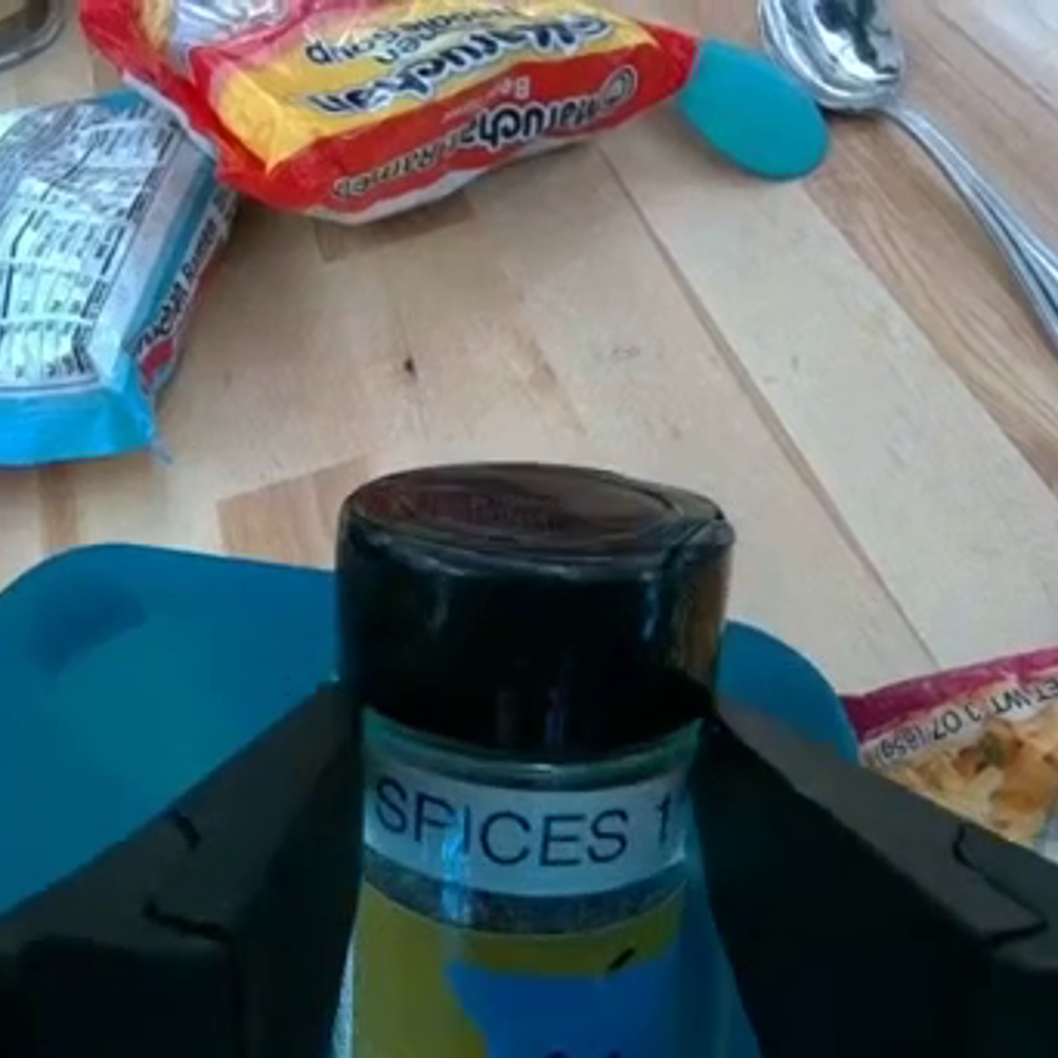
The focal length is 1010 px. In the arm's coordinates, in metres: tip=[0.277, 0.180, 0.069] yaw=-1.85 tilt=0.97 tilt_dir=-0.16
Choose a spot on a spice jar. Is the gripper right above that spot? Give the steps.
Spice jar: pixel (533, 697)
Spot straight below the gripper: (537, 732)
Gap right in the image ~ 0.000 m
Gap up in the image ~ -0.005 m (measured in the arm's xy plane; from this camera angle, the point appears above the landing spot)
Image right, in the arm's axes = (cos(yaw), sin(yaw)) = (cos(-1.85), sin(-1.85)) = (-0.276, -0.961)
Image up, in the arm's axes = (-sin(yaw), cos(yaw)) = (0.961, -0.276)
Move = gap right * image right + gap up * image up = 0.000 * (-0.276, -0.961) + (-0.005) * (0.961, -0.276) = (-0.005, 0.001) m
Target = tip + move = (0.277, 0.180) + (-0.005, 0.001) = (0.272, 0.181) m
Distance to move = sqrt((-0.005)**2 + 0.001**2) = 0.005 m
Lined up (within 0.02 m)? 0.005 < 0.02, so yes
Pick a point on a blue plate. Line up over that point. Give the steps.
Blue plate: pixel (69, 697)
Spot straight below the gripper: (537, 732)
Gap right in the image ~ -0.104 m
Gap up in the image ~ 0.050 m
Image right, in the arm's axes = (cos(yaw), sin(yaw)) = (cos(-1.85), sin(-1.85)) = (-0.276, -0.961)
Image up, in the arm's axes = (-sin(yaw), cos(yaw)) = (0.961, -0.276)
Move = gap right * image right + gap up * image up = -0.104 * (-0.276, -0.961) + 0.050 * (0.961, -0.276) = (0.077, 0.086) m
Target = tip + move = (0.277, 0.180) + (0.077, 0.086) = (0.354, 0.266) m
Distance to move = sqrt(0.077**2 + 0.086**2) = 0.115 m
Lined up to begin with (within 0.02 m)? 0.115 >= 0.02, so no
